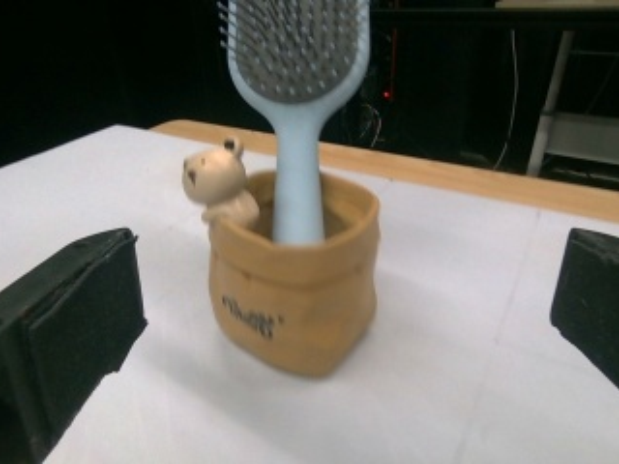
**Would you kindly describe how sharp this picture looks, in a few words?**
Slightly soft and blurry.

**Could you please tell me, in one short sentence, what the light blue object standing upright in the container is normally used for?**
It is a hairbrush, normally used for brushing and detangling hair.

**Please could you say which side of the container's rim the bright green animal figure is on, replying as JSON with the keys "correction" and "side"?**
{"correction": "The animal figure is cream or beige, not bright green.", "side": "left"}

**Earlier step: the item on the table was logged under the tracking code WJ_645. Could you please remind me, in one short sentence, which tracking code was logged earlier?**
The tracking code logged earlier was WJ_645.

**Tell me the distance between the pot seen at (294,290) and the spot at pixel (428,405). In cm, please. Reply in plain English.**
The vector from the pot seen at (294,290) to the spot at pixel (428,405) has a length of 8.0 centimetres.

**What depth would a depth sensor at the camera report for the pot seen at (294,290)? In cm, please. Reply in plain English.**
From where the picture was taken, the pot seen at (294,290) is about 17.1 centimetres away.

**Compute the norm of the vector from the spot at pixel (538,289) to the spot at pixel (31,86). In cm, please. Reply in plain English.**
The actual distance between the spot at pixel (538,289) and the spot at pixel (31,86) is close to 124.2 centimetres.

